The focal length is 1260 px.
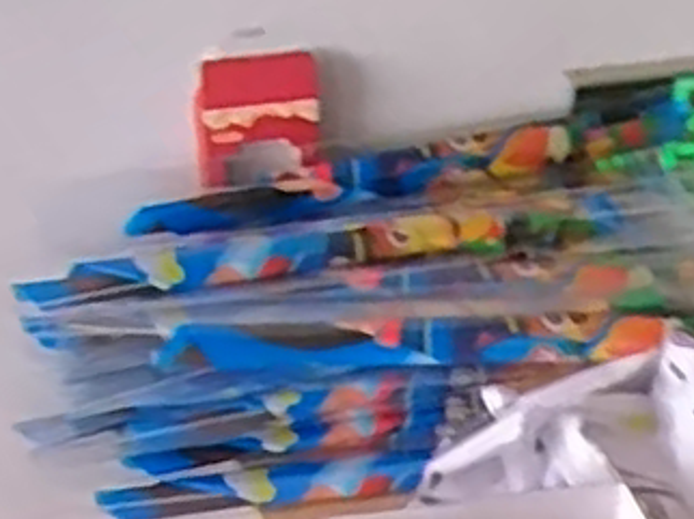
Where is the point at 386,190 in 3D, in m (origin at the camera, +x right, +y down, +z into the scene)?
(0.035, -0.059, 1.101)

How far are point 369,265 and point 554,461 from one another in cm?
22.9

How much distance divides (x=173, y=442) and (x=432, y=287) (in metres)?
0.241

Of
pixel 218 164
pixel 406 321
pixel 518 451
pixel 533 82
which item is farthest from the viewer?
pixel 533 82

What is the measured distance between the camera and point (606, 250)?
3.458ft

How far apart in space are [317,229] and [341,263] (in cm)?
4.5

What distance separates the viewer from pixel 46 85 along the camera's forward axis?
894mm

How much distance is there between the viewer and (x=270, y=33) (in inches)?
41.09

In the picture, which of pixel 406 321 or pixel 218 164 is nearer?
pixel 406 321

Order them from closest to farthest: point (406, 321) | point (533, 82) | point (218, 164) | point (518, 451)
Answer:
point (518, 451), point (406, 321), point (218, 164), point (533, 82)

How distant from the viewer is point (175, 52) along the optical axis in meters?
1.003

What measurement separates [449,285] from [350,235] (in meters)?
0.090

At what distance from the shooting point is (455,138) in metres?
1.109

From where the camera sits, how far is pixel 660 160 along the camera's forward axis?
1208 millimetres

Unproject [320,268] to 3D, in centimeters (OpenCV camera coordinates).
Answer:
(-2.1, 0.7, 100.3)

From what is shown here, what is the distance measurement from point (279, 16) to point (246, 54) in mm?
45

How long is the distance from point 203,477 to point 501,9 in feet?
1.756

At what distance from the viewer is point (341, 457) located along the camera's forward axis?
0.950 m

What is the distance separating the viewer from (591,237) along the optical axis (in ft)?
3.493

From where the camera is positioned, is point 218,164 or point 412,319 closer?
point 412,319

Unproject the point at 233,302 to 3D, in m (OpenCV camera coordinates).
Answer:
(-0.087, 0.033, 0.974)

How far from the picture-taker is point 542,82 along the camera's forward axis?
1.282 meters
